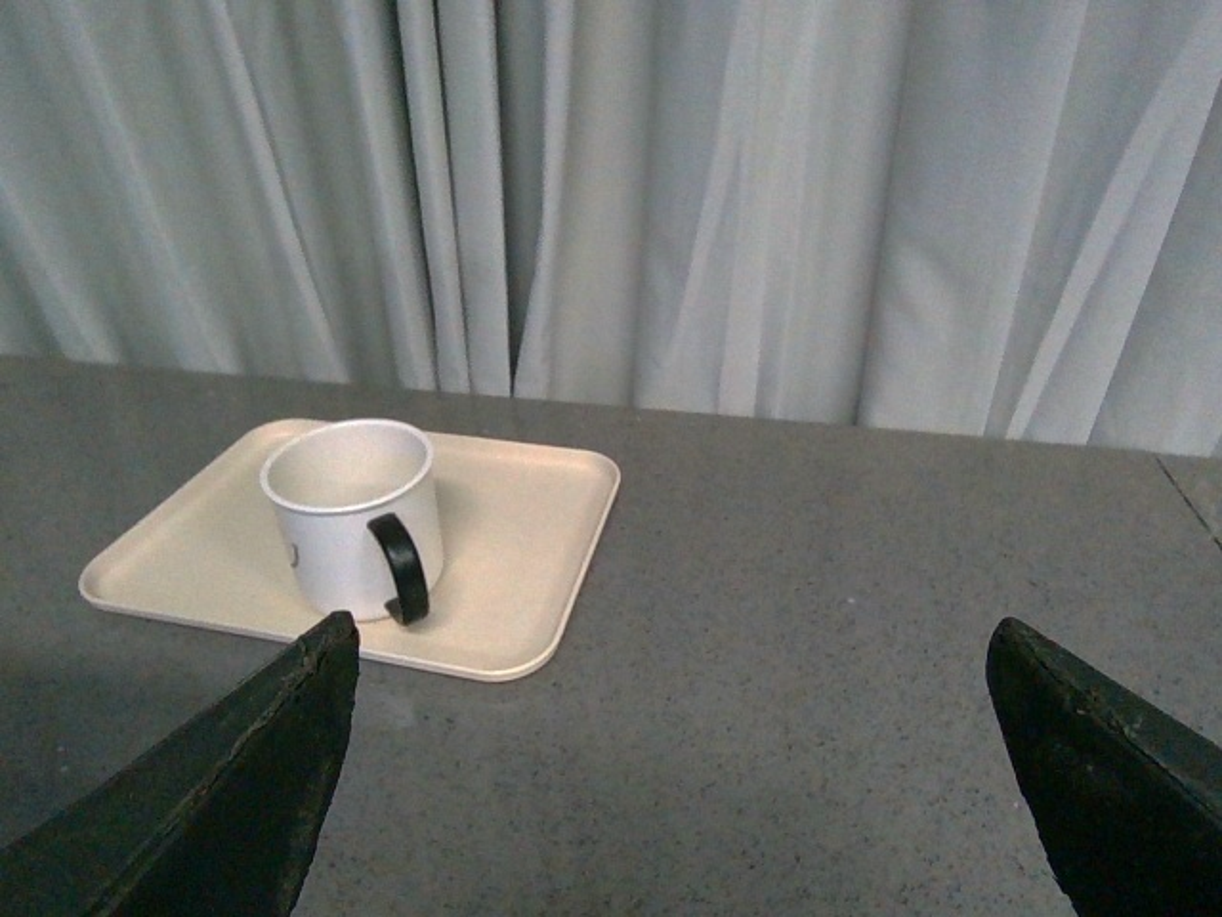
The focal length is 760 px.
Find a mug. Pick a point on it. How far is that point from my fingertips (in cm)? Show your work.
Where the fingertips would meet: pixel (671, 638), depth ≈ 10.0 cm
Mug: pixel (350, 488), depth ≈ 45.9 cm
Ahead = object depth − fingertip depth = 45.9 − 10.0 = 35.9 cm
Right of the fingertips ≈ -16.6 cm
Down from the fingertips ≈ -1.0 cm
Straight-line distance = √(ahead² + right² + down²) = √(35.9² + (-16.6)² + (-1.0)²) = 39.6 cm
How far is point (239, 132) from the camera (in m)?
0.596
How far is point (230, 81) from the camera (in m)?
0.565
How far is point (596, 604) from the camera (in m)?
0.451
